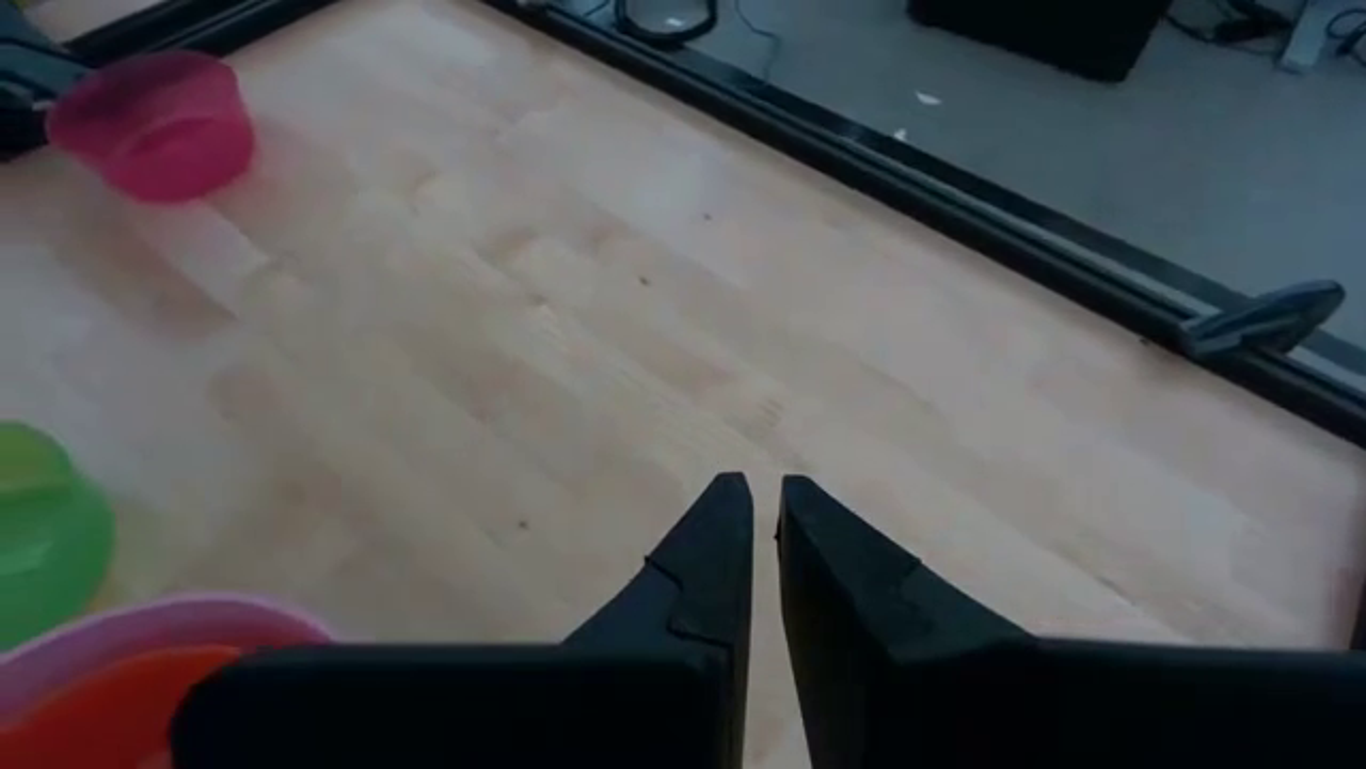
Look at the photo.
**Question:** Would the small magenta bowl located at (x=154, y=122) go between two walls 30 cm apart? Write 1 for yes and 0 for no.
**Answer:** 1

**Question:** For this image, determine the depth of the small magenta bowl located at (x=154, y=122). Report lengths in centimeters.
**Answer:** 49.5

